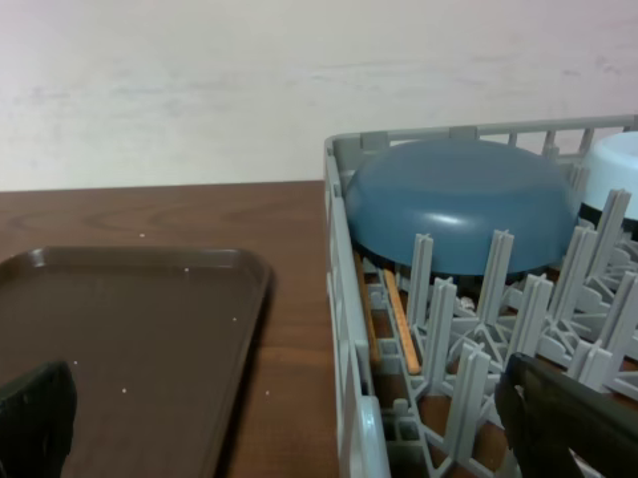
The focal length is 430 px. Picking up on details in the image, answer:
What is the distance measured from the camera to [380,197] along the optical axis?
0.354m

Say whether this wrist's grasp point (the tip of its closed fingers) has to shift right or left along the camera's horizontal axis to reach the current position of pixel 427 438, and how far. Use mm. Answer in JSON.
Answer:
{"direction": "right", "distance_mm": 71}

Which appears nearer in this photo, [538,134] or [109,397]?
[109,397]

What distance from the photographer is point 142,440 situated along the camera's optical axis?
0.268 metres

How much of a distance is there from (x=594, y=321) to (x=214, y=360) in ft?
0.927

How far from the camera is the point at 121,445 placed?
26.4 cm

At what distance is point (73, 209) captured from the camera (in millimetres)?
580

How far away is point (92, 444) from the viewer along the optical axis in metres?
0.265

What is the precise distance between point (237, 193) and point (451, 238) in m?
0.355

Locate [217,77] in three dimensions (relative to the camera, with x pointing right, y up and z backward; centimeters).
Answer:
(-13.4, 21.2, -55.5)

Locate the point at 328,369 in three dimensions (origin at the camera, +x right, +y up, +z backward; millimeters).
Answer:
(7, -96, -319)

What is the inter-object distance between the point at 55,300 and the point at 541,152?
0.533 metres

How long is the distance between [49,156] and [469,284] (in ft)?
2.011

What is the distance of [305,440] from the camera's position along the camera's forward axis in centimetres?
27.0

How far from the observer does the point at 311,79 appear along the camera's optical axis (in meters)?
0.554

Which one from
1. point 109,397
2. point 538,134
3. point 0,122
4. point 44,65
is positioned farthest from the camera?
point 0,122

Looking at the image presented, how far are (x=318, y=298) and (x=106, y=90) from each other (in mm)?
425

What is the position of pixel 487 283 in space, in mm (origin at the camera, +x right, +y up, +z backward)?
(119, -32, -319)

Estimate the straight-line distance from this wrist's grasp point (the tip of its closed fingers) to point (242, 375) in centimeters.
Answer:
23.6

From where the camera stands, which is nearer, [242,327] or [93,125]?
[242,327]

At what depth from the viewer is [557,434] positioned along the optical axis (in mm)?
79

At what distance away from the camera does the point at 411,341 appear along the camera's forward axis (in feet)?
1.010

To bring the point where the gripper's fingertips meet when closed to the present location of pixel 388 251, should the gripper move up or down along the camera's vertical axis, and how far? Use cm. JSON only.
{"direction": "up", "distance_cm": 2.5}

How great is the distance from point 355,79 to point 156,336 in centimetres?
39.5

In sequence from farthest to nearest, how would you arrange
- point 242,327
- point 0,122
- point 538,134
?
point 0,122 > point 538,134 > point 242,327

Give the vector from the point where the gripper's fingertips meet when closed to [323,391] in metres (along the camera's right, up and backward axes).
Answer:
(0.012, -0.072, -0.209)
